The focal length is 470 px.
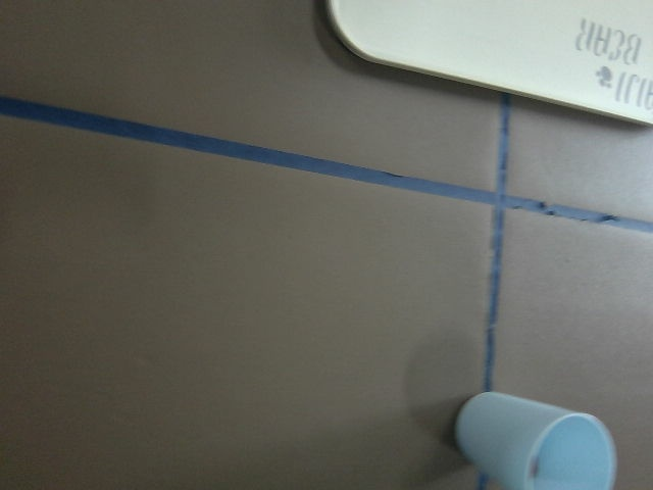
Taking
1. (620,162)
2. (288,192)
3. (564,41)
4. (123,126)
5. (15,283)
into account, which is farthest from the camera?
(620,162)

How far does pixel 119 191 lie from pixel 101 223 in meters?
0.02

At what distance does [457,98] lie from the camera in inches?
14.63

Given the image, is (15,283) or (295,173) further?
(295,173)

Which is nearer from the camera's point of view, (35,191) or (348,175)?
(35,191)

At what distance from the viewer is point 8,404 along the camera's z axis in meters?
0.26

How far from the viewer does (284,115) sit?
317 mm

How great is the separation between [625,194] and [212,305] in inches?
15.57

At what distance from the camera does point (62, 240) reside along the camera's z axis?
0.27 metres

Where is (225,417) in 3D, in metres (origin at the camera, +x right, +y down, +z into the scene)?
(-0.065, 0.109, 0.306)

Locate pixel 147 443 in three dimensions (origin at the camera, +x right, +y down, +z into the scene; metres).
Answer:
(-0.109, 0.119, 0.288)

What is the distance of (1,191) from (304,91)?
19.0cm

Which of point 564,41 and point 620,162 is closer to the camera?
point 564,41

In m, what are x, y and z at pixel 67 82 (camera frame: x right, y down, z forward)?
(-0.148, -0.095, 0.270)

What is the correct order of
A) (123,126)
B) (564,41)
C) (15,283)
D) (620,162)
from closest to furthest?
(15,283)
(123,126)
(564,41)
(620,162)

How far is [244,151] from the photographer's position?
307 millimetres

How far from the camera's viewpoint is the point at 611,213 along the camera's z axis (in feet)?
1.45

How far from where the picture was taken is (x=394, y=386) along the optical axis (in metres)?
0.35

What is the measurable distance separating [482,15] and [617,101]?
162 mm

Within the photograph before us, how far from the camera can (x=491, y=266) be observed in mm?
389

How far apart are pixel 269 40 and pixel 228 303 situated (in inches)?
6.89

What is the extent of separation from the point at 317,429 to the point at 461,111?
0.861 ft

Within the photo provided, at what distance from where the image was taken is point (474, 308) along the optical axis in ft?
1.26
